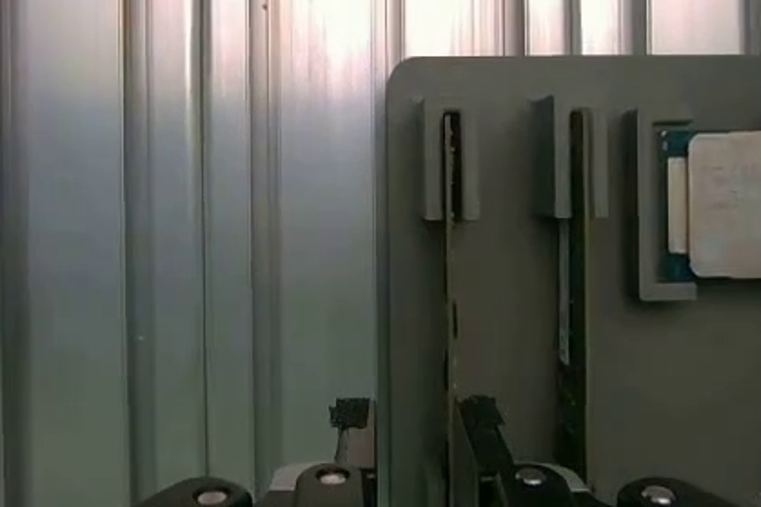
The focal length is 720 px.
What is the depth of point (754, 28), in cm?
23.4
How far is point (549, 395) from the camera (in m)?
0.222
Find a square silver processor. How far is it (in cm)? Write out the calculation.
Position in the image: (760, 182)
Edge pixels: (757, 131), (757, 278)
Size in pixels = 278 - 131 = 147 px
Actual size: about 4.4 cm
Depth = focal length * actual size / size in pixels = 720 * 4.4 / 147 = 21.6 cm
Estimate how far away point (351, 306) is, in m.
0.228
